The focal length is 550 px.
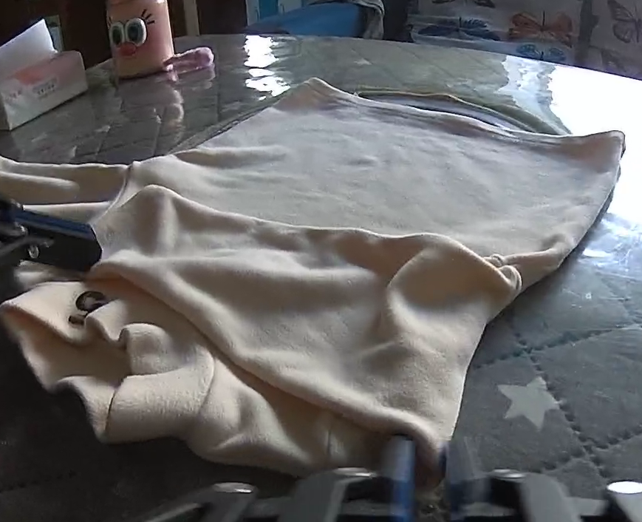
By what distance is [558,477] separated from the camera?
158 mm

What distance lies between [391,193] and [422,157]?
0.192ft

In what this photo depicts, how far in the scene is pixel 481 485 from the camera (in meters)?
0.094

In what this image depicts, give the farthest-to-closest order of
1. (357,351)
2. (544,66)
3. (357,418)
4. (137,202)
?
(544,66) > (137,202) > (357,351) > (357,418)

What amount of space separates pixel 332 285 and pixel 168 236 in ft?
0.355

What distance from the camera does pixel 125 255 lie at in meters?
0.257

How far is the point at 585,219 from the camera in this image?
0.884ft

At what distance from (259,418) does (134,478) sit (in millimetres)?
53

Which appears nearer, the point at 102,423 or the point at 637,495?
the point at 637,495

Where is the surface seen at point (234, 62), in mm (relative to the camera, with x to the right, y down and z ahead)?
(-115, -247, 652)

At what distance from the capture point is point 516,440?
0.173 meters

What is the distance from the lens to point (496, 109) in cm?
44.4

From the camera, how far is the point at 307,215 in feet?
1.028

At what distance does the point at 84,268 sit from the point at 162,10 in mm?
503

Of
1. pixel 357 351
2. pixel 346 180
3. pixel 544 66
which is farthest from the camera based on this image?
pixel 544 66

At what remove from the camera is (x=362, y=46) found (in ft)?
2.204

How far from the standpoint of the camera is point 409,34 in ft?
5.871

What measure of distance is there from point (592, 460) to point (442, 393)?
5.8 cm

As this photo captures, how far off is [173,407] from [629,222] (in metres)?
0.258

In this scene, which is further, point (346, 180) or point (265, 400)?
point (346, 180)

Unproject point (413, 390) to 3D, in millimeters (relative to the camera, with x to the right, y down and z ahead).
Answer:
(29, 42, 172)

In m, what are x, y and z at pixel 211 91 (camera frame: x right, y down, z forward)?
(-0.119, -0.177, 0.552)
